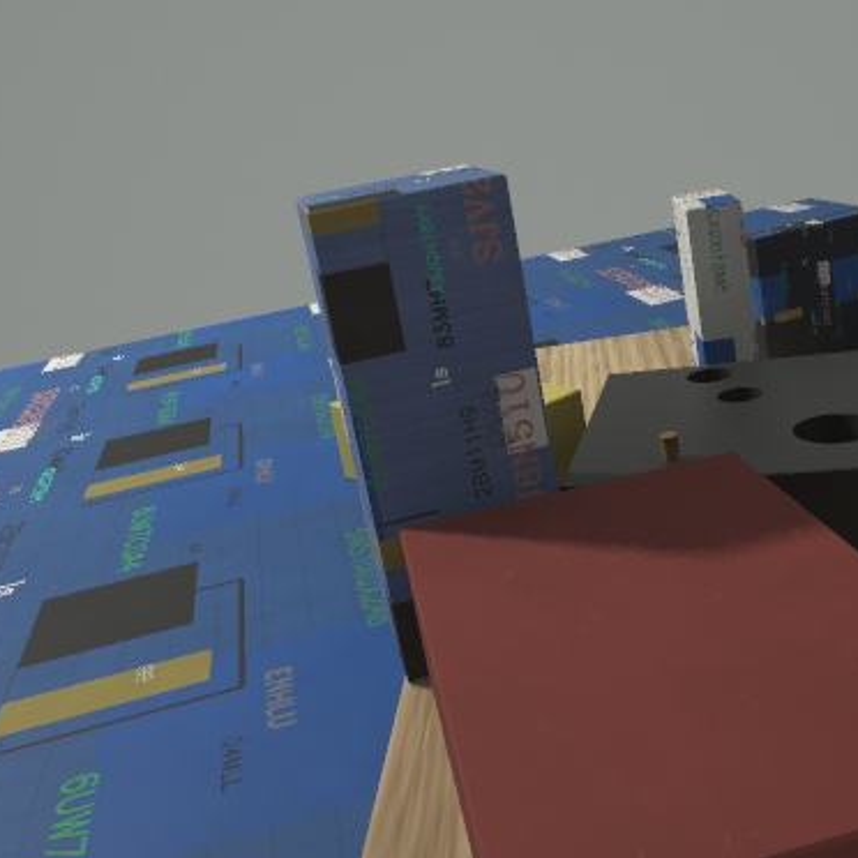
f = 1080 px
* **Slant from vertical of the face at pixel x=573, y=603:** 90 deg
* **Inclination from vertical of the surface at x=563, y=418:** 0 deg
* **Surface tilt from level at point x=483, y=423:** 90 deg
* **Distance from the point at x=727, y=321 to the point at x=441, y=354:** 20.7 centimeters
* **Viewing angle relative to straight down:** 72 deg
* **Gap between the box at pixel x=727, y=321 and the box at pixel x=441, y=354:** 13.6 centimeters
